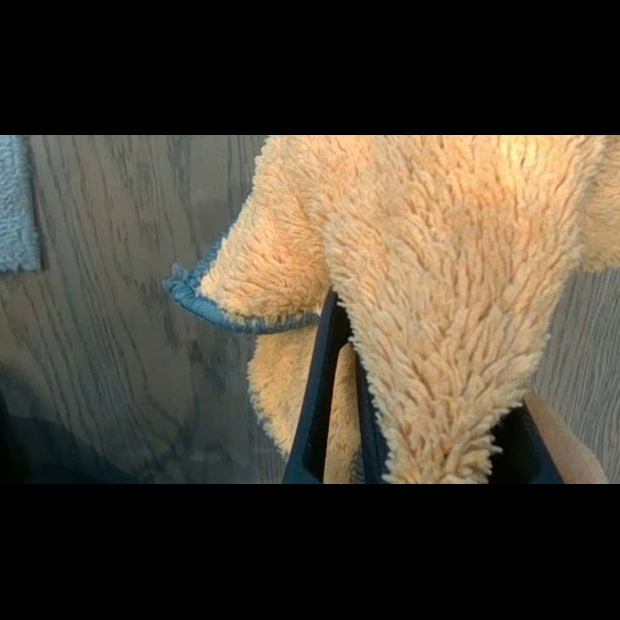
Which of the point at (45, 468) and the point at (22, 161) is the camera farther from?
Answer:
The point at (45, 468) lies farther out.
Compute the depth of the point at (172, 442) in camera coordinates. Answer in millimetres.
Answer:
I'd say 547 millimeters.
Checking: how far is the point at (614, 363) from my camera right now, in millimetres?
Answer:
The camera is 482 millimeters from the point at (614, 363).
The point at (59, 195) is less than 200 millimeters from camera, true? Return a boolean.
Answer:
false
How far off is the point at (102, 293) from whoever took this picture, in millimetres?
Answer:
I'd say 496 millimeters.
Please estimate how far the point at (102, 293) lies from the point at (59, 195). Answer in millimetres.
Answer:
About 79 millimeters.
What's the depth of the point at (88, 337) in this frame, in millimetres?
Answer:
It's about 513 millimeters away.
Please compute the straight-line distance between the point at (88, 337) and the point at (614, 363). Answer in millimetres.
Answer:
Estimated: 412 millimeters.
